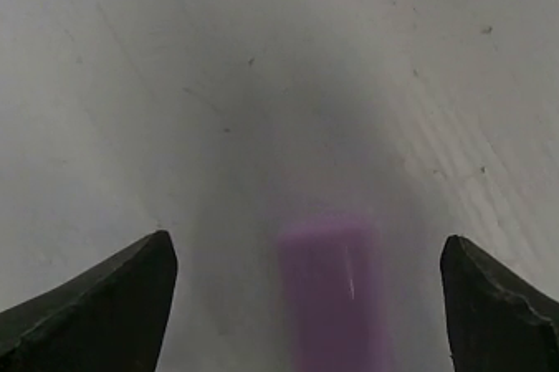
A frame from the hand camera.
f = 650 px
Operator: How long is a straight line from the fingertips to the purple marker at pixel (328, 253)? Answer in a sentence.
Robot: Right now, the purple marker at pixel (328, 253) is 0.3 inches from the gripper tips.
